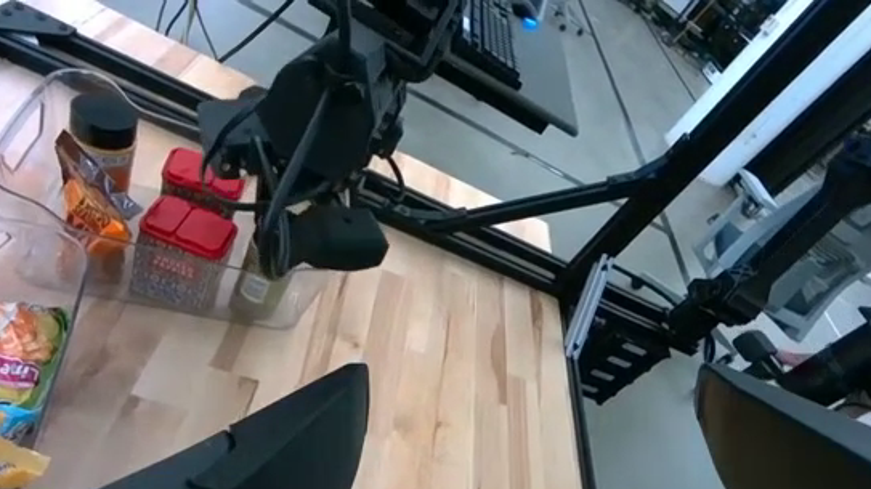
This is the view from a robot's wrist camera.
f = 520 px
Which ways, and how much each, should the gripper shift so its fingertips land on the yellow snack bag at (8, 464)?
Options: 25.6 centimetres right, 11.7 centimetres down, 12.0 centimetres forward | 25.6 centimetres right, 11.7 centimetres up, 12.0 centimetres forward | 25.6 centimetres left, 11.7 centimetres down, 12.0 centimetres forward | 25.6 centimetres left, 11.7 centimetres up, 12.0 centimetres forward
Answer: 25.6 centimetres left, 11.7 centimetres down, 12.0 centimetres forward
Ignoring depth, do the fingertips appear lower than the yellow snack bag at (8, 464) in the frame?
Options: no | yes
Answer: no
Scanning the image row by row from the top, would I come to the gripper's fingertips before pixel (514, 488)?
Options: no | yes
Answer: yes
